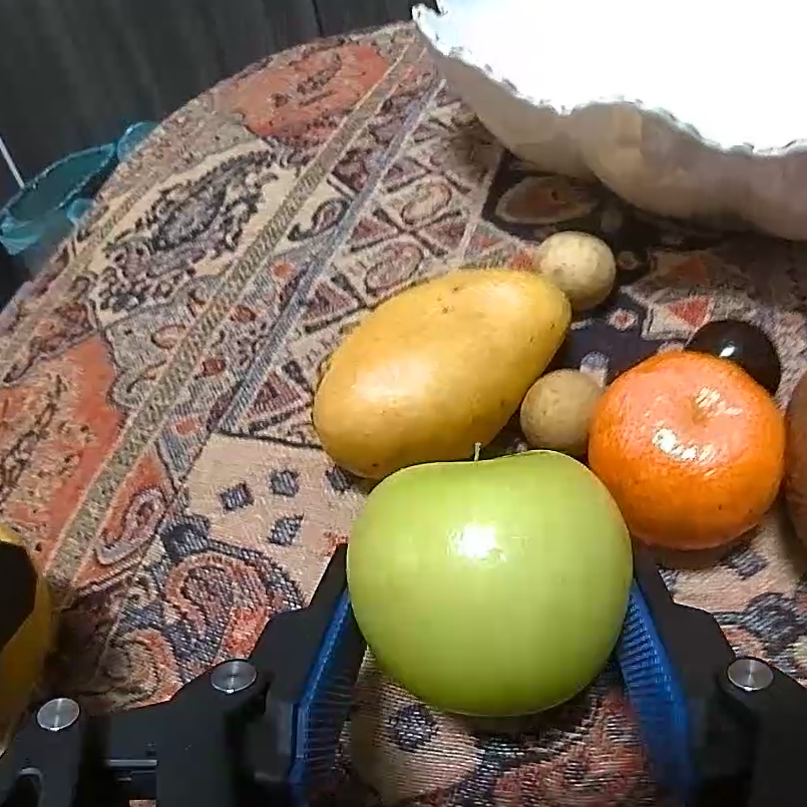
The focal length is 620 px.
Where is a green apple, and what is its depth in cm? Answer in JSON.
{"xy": [487, 574], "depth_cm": 8.8}
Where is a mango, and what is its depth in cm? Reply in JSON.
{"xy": [426, 380], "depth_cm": 14.2}
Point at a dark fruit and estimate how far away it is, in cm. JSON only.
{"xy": [743, 344], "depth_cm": 15.5}
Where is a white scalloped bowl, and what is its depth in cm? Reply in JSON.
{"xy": [777, 99], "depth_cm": 27.5}
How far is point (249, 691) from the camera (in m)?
0.071
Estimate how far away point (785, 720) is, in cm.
6.4
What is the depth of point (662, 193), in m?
0.181
